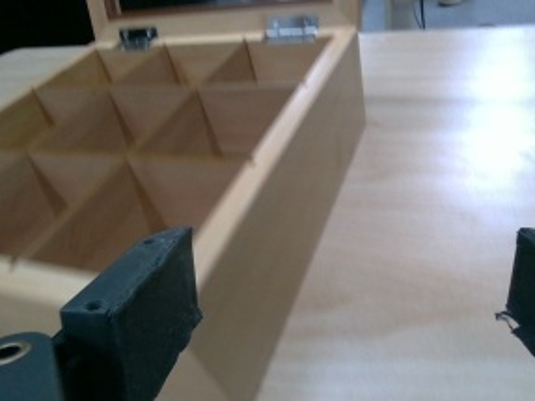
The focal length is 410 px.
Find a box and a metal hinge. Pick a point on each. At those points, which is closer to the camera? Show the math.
Box: at (192, 133), depth: about 24.5 cm
Metal hinge: at (289, 30), depth: about 28.3 cm
Depths: 24.5 < 28.3
Closer: box
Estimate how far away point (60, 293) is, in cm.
14.1
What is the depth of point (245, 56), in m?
0.29
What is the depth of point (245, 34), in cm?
29.3
